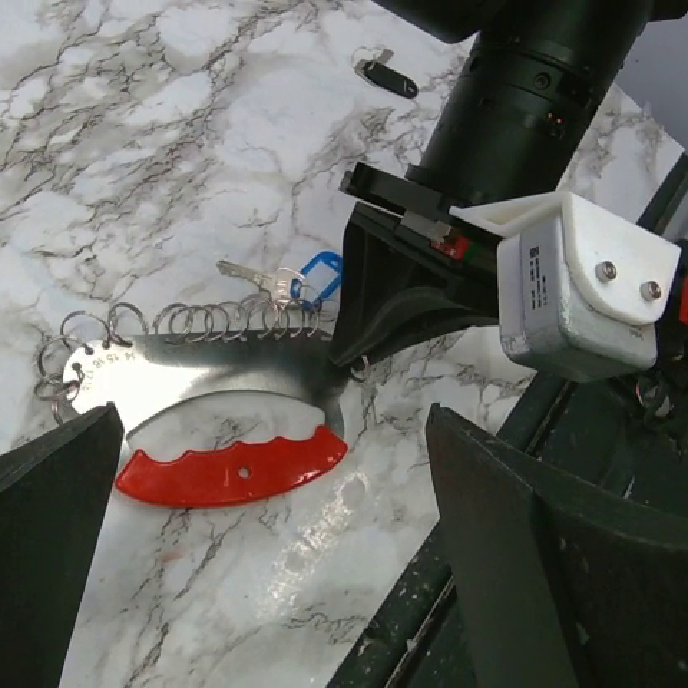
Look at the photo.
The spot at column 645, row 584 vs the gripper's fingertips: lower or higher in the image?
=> The spot at column 645, row 584 is lower in the image.
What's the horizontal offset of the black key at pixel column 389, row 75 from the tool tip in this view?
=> About 8.0 cm to the right.
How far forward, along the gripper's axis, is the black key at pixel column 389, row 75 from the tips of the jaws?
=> 36.8 cm forward.
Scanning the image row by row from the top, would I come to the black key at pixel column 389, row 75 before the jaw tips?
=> Yes.
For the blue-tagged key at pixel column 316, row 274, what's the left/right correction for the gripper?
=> Something like 1.8 cm to the right.
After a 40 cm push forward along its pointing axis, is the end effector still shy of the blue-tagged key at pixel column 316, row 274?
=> No.
